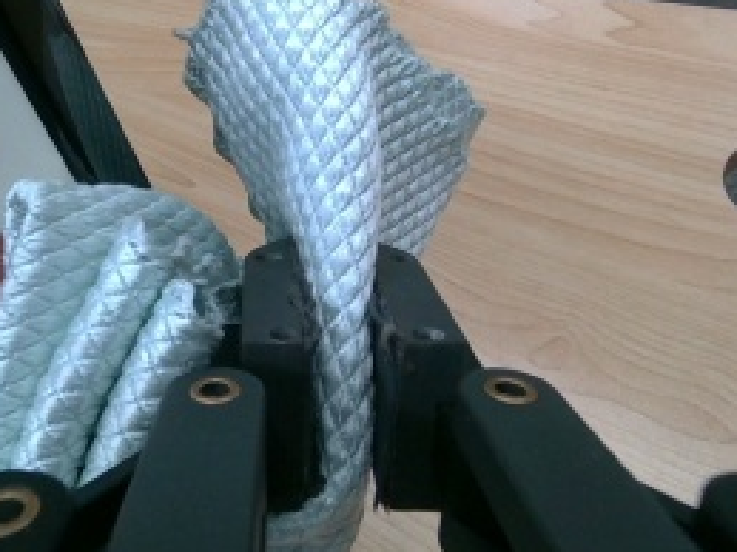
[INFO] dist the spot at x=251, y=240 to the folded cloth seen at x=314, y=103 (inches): 8
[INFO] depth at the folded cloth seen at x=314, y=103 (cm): 9
